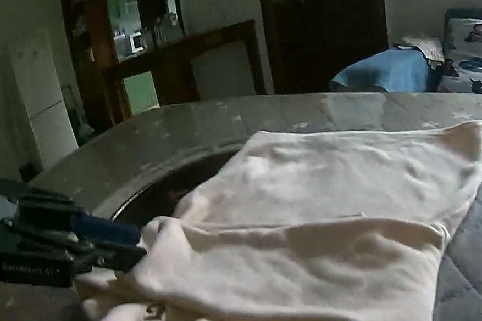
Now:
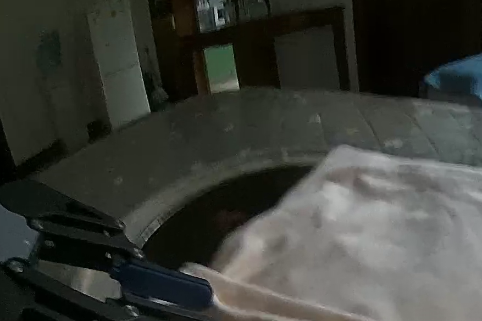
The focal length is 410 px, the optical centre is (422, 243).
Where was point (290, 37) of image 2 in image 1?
[206, 56]
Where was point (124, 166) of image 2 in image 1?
[80, 179]
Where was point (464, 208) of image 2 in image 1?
[352, 156]
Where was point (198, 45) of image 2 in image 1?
[118, 75]
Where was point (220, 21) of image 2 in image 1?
[137, 49]
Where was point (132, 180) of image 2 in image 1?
[90, 187]
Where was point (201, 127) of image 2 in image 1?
[141, 140]
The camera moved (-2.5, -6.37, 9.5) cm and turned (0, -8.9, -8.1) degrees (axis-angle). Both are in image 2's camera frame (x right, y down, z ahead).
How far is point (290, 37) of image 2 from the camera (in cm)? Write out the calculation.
Same point in image 1: (206, 56)
Lens distortion: too large to triangulate
Depth by eye ~ 249.5 cm
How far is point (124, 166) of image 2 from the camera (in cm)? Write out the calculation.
Same point in image 1: (80, 179)
Lens distortion: too large to triangulate
Depth by eye ~ 46.0 cm
